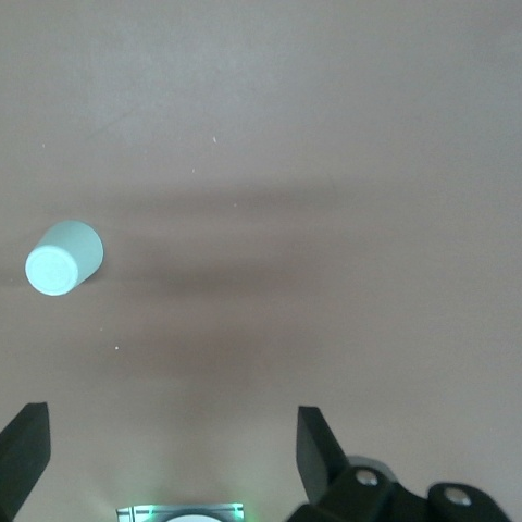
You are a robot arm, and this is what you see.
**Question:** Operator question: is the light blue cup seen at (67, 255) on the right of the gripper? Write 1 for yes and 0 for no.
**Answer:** 0

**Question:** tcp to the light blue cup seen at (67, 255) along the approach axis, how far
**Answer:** 0.285 metres

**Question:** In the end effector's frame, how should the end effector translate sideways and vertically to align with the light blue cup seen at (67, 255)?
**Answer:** 0.130 metres to the left and 0.035 metres up

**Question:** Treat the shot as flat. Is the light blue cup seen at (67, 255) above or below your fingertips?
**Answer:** above

